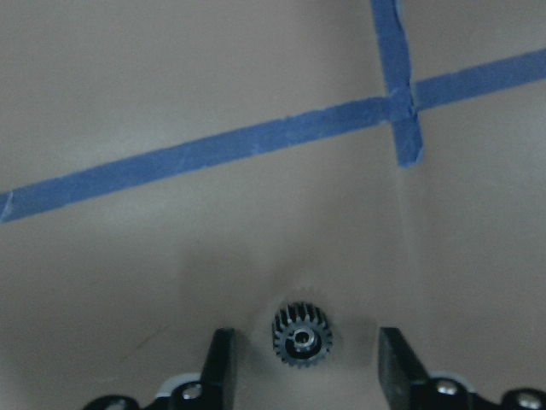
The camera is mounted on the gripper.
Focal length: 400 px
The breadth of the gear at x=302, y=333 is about 21mm.
